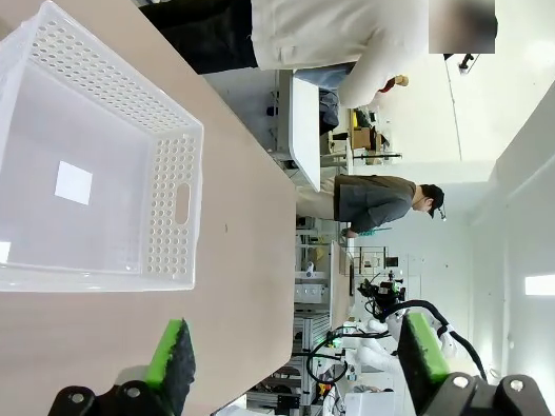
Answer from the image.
So how far away from us is point (24,394) in this picture? -> 277 millimeters.
I'd like to know the distance between point (547,16) and point (552,388). -> 3658 millimeters.
Which is the more distant of point (448,289) and point (552,388)? -> Point (448,289).
Please report the distance between the lens and point (7,255). -> 280 millimeters.
Give the depth of point (255,47) relative to the camera. -> 992 millimeters.
Give the depth of point (547,16) relative to the camera. -> 2831 millimeters.
Point (56,232) is how far from the camera? -> 348 millimeters.
Find the real distance, not the image one, between point (7,255) and point (448,289). -> 5164 millimeters.
